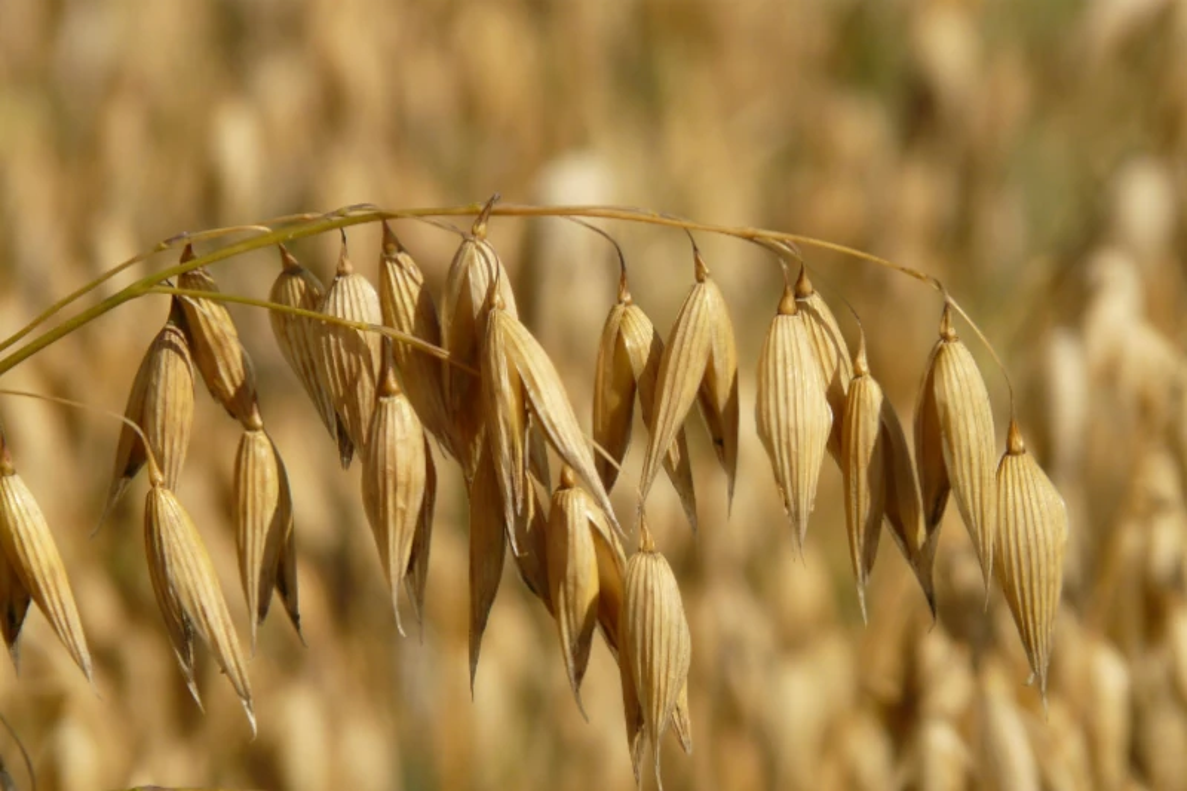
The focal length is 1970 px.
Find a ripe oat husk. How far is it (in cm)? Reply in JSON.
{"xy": [395, 480], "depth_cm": 16.9}
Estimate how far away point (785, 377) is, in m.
0.170
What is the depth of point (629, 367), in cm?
17.5
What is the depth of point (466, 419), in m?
0.177
